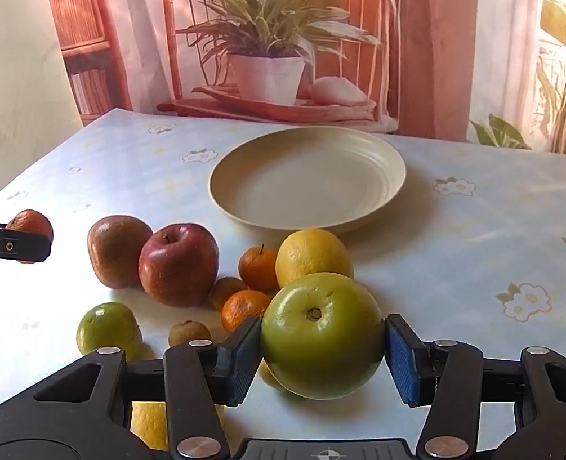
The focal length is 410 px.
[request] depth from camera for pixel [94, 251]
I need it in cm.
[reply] approximately 31.5 cm
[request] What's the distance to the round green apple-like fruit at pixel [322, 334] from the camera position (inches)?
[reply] approximately 4.8 in
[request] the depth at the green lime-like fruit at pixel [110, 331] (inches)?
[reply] approximately 10.4 in
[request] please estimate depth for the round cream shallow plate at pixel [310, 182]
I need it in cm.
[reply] approximately 43.6 cm
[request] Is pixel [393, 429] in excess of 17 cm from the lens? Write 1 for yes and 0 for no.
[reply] 1
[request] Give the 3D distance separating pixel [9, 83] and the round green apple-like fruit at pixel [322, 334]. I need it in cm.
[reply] approximately 118.9 cm
